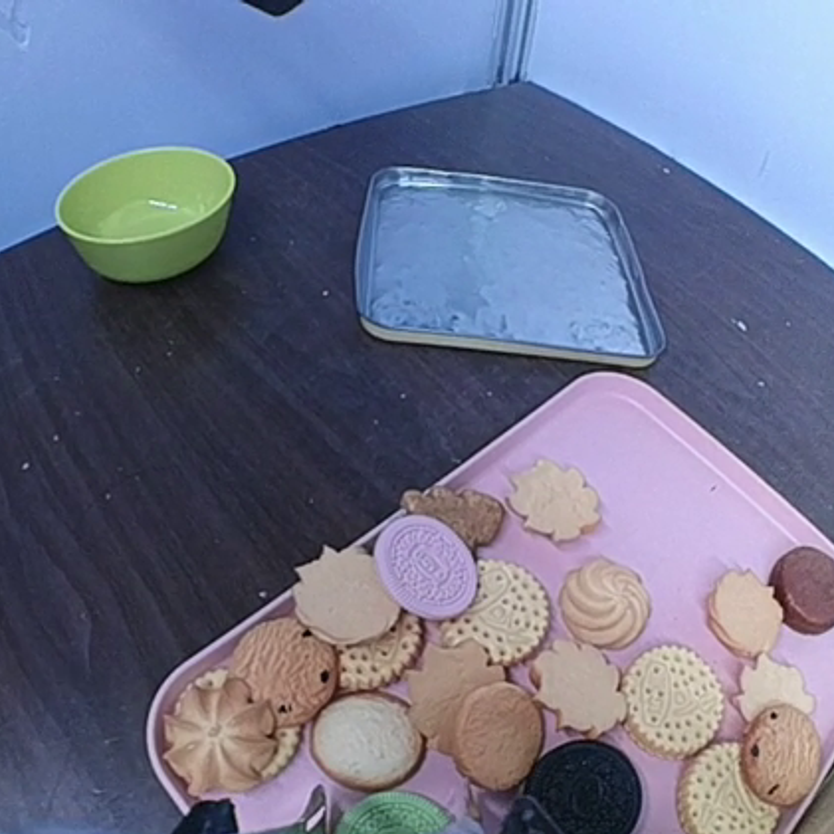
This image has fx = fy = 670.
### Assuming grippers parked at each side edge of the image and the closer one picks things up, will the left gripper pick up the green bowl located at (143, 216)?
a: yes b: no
a

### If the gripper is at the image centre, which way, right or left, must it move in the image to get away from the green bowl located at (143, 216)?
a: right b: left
a

